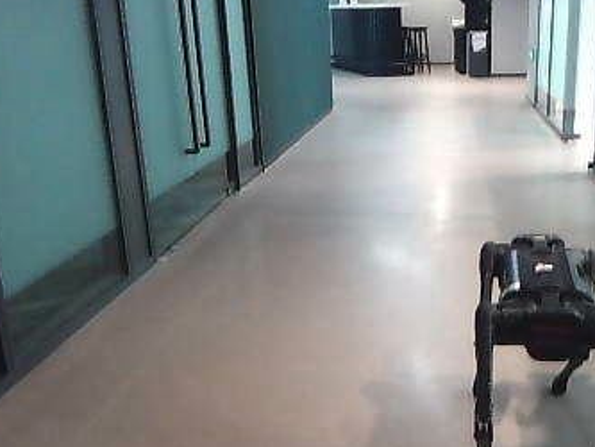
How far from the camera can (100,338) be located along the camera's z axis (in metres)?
3.000

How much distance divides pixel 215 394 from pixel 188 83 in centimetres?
220.9

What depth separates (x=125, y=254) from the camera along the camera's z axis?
361.9 cm

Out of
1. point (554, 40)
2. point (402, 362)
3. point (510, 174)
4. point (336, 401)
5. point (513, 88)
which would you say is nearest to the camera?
point (336, 401)

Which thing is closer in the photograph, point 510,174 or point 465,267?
point 465,267

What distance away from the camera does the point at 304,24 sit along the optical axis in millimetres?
6659

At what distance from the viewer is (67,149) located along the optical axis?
10.210 ft

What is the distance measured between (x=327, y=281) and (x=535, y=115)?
436.0 centimetres

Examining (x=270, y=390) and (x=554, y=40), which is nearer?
(x=270, y=390)

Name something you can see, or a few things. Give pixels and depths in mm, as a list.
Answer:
- dog [551,340]: 1726 mm

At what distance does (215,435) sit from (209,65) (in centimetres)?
288.1

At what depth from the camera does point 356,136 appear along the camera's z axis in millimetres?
6574

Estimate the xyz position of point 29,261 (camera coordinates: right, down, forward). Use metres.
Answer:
(-0.870, 0.133, 2.831)

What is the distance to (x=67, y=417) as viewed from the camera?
94.84 inches

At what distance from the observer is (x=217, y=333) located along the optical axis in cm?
297.2

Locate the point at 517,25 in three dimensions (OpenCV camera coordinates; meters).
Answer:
(2.021, -1.821, 7.483)

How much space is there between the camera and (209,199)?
481.7 centimetres

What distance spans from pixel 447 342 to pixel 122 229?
154.7 centimetres
